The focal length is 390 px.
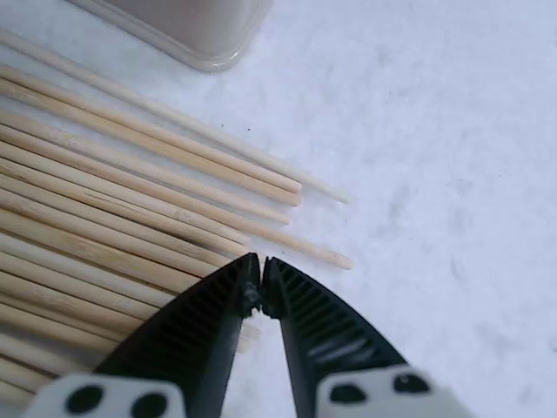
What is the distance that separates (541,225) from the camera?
0.718 ft

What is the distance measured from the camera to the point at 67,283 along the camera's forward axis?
14.6cm

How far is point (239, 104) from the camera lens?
0.187 meters

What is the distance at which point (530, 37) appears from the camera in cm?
25.8

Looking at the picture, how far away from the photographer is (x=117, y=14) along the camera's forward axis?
0.578 ft

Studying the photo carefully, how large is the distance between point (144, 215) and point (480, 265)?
16.5cm

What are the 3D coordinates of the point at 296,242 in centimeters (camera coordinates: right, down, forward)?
(1.0, 1.7, 17.4)

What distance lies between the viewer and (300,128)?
19.3 cm

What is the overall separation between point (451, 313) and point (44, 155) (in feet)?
0.628

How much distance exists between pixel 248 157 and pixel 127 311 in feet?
0.264

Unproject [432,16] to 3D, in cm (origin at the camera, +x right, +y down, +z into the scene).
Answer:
(9.5, -11.2, 23.8)

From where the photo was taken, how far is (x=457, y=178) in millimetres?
212

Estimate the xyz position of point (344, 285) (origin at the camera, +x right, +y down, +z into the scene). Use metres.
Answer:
(0.032, 0.037, 0.179)

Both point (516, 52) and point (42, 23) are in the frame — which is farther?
point (516, 52)

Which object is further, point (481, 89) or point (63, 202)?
point (481, 89)

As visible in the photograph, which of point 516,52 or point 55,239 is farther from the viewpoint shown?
point 516,52

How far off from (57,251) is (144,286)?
3.5cm

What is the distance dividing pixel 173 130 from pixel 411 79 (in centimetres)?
13.5

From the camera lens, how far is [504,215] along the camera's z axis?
21.4cm

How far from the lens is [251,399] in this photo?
0.158 m

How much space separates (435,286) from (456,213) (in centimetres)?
4.1
